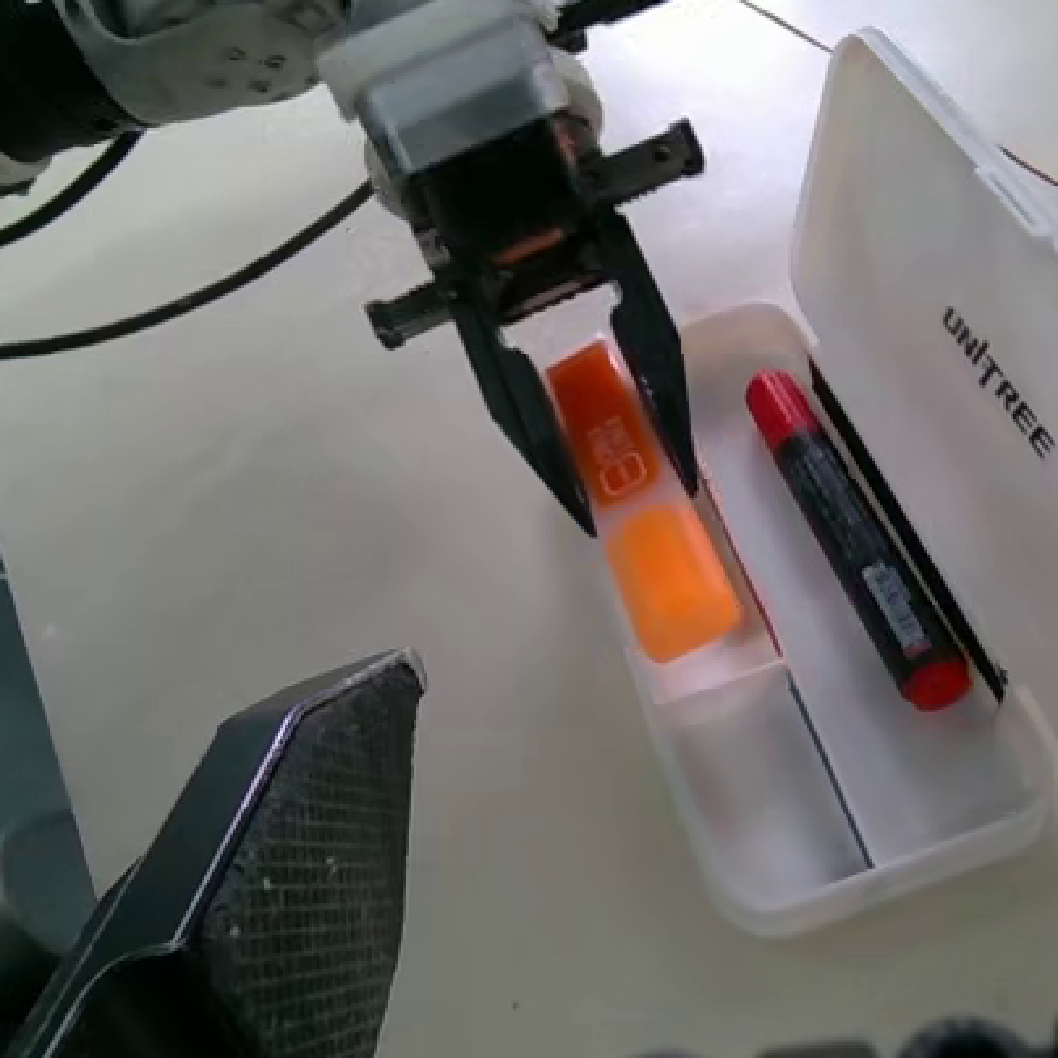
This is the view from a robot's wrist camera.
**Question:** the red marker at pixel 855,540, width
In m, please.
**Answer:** Best guess: 0.018 metres.

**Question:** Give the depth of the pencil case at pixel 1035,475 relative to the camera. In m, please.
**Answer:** Close to 0.232 metres.

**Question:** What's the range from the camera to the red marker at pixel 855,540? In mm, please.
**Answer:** Depth: 282 millimetres.

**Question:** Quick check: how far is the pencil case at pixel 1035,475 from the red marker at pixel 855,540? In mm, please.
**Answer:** 60 millimetres or so.

